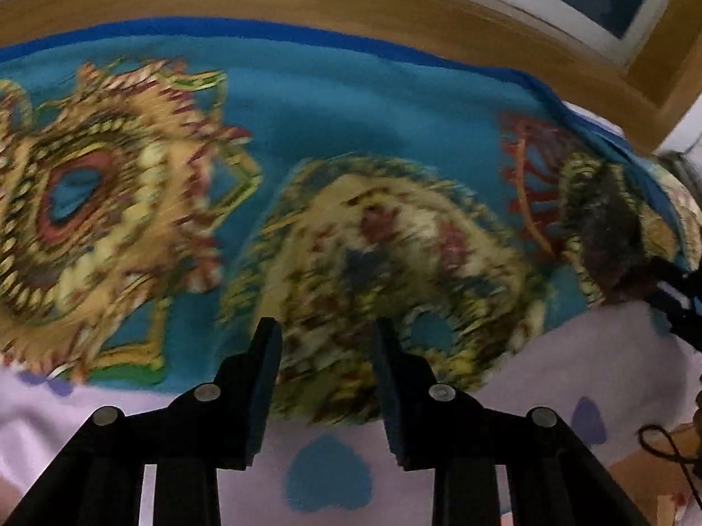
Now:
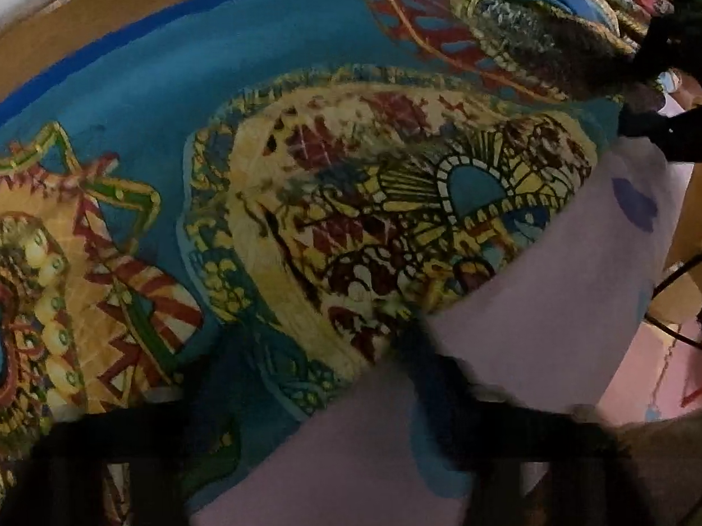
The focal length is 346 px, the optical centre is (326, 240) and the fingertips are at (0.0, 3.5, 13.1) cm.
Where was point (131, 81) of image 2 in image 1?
[295, 84]
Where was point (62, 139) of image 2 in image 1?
[220, 90]
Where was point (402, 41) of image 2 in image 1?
[508, 184]
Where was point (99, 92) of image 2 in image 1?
[267, 75]
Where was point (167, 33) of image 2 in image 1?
[345, 60]
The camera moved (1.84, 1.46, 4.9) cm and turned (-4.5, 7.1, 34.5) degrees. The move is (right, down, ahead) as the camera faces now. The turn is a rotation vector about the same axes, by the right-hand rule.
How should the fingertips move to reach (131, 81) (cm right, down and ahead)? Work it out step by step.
In image 1: (295, 84)
Lens distortion: too large to triangulate
Estimated depth ~ 18.2 cm
Right of the camera ~ -12.7 cm
Down from the camera ~ -10.4 cm
Offset = (right, down, depth) - fingertips = (-12.7, -10.4, 18.2) - (0.0, 3.5, 13.1) = (-12.7, -13.9, 5.1) cm
Would closing now pinch that exact spot? no
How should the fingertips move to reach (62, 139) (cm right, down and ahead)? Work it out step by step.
In image 1: (220, 90)
Lens distortion: too large to triangulate
Estimated depth ~ 16.2 cm
Right of the camera ~ -16.5 cm
Down from the camera ~ -6.3 cm
Offset = (right, down, depth) - fingertips = (-16.5, -6.3, 16.2) - (0.0, 3.5, 13.1) = (-16.5, -9.8, 3.1) cm
Would closing now pinch that exact spot? no
